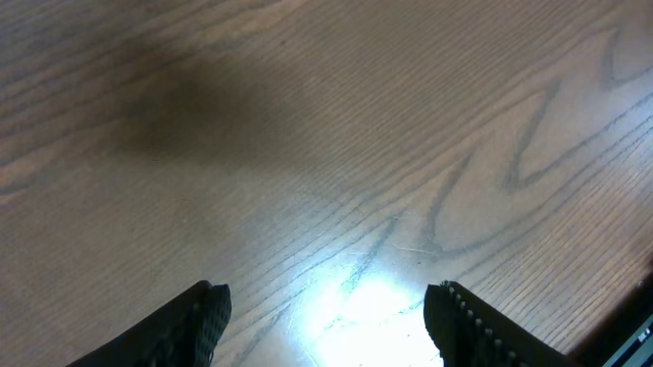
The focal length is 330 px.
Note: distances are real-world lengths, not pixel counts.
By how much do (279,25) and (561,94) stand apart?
260 millimetres

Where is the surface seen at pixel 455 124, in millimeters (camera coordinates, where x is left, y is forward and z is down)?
(-108, 283, -50)

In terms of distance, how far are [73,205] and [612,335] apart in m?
0.458

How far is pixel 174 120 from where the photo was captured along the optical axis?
9.66 inches

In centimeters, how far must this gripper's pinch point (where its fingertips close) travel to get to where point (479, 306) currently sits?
4.1

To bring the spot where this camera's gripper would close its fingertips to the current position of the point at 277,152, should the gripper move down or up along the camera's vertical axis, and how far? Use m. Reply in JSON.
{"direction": "up", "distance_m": 0.058}

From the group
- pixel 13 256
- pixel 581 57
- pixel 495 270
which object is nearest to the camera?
pixel 13 256

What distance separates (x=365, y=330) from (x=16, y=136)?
0.291 m

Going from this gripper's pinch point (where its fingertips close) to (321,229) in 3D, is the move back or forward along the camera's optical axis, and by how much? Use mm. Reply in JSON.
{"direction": "forward", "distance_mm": 165}

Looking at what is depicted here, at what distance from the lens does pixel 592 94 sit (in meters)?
0.307

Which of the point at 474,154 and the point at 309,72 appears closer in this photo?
the point at 309,72

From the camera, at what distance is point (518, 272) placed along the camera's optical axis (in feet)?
0.946

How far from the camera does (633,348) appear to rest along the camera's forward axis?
28.6 cm

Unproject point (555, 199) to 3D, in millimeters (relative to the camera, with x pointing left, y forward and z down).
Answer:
(-205, 297, 14)

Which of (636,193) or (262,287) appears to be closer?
(262,287)

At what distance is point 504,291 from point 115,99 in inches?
13.66

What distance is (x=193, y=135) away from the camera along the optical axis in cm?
24.7

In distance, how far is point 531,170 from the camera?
0.293m

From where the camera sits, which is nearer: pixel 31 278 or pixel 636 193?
pixel 31 278

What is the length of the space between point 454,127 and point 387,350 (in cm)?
19.3

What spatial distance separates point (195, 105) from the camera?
24.8cm

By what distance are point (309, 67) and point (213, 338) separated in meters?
0.218

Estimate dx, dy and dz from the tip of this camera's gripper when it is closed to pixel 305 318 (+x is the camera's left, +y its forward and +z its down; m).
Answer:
(0.017, 0.161, 0.071)

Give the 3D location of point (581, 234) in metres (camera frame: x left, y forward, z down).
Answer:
(-0.230, 0.300, 0.047)

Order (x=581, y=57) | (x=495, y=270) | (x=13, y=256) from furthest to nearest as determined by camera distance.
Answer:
(x=581, y=57) > (x=495, y=270) > (x=13, y=256)

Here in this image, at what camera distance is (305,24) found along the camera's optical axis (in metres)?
0.264

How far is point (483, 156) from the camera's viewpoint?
11.26 inches
